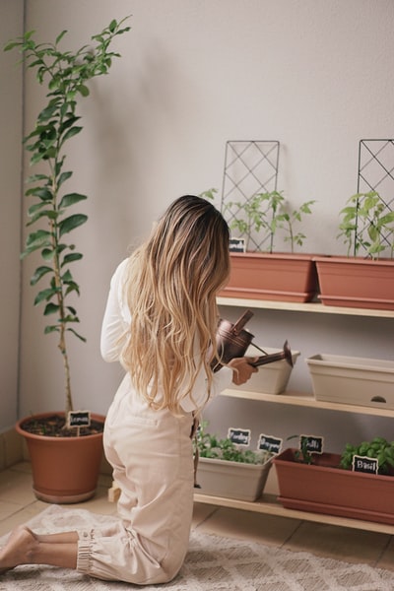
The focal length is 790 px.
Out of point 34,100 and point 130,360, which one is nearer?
point 130,360

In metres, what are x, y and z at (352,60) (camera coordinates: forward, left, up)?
(3.07, -0.60, 0.91)

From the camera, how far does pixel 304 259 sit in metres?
2.91

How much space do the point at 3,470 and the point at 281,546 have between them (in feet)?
4.59

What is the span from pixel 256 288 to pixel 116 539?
1047mm

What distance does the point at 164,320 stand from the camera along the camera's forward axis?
8.06 ft

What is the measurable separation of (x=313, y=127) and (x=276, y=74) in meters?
0.27

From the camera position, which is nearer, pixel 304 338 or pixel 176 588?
pixel 176 588

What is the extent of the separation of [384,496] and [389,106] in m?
1.45

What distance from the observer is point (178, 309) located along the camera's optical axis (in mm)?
2422

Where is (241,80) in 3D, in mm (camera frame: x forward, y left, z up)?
(3252, -183, 881)

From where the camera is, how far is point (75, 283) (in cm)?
342

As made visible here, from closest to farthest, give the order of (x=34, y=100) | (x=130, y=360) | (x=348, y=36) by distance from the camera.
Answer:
(x=130, y=360) < (x=348, y=36) < (x=34, y=100)

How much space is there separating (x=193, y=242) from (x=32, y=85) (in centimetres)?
162

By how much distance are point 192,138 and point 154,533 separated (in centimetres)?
165

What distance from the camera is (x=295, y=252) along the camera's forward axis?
3225mm

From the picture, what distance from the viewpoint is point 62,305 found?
3.37 metres

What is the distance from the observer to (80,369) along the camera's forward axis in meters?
3.66

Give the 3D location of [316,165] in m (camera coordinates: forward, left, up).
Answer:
(3.16, -0.48, 0.52)

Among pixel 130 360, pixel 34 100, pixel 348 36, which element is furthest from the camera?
pixel 34 100

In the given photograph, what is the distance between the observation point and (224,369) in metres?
2.69

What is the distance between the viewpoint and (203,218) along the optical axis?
243 centimetres

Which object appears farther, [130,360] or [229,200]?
[229,200]
